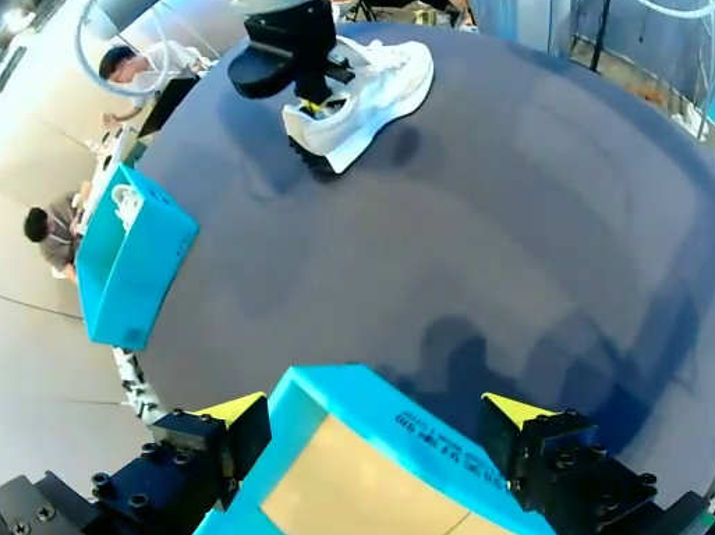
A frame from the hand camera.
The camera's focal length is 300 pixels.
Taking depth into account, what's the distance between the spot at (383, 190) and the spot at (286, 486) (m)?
0.432 m
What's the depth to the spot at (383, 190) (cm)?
38.9 cm
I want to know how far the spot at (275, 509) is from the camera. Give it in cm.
30.8 cm
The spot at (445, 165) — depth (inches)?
14.5 in
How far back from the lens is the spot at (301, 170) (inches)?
18.0 in
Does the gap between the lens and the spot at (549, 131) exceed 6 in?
yes
